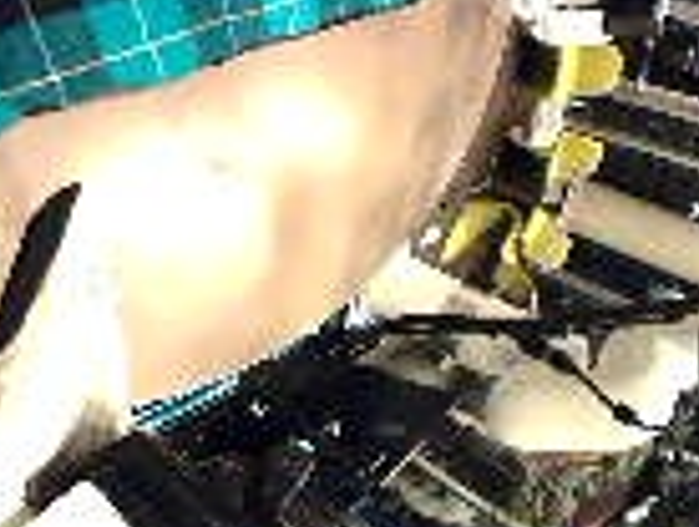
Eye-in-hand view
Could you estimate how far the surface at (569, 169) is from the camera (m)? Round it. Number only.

3.14

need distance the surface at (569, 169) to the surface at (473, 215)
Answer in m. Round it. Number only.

1.09

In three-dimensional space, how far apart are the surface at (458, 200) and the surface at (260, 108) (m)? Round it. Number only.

2.70

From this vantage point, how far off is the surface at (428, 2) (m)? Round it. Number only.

0.31

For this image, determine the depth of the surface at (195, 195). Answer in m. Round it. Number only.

0.22

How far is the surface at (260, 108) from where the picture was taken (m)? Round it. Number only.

0.22

